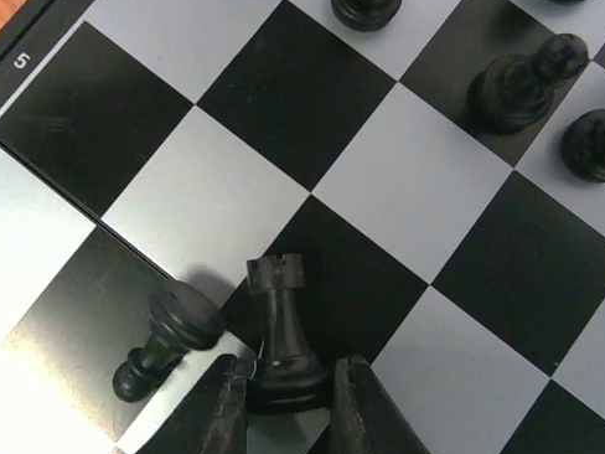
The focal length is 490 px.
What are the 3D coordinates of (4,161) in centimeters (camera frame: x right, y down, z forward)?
(-6.4, -1.4, 10.0)

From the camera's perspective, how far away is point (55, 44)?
103mm

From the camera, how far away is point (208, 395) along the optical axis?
7.3 centimetres

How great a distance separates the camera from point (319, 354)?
0.101 m

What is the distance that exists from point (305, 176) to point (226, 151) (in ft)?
0.058

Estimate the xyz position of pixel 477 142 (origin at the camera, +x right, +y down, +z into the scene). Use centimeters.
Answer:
(3.8, -1.8, 10.6)

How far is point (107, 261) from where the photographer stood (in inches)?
3.93

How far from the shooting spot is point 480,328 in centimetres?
10.3

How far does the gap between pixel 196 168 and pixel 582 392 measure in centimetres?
9.3

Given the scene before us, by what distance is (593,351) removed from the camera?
0.341ft

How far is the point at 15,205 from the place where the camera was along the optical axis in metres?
0.100

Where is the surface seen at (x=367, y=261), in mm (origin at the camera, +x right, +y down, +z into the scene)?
(14, 7, 103)

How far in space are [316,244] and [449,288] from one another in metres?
0.029

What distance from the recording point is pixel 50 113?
10.1 centimetres

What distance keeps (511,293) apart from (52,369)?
0.096 meters

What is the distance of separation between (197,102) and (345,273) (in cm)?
4.8

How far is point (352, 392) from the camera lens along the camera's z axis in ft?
0.246
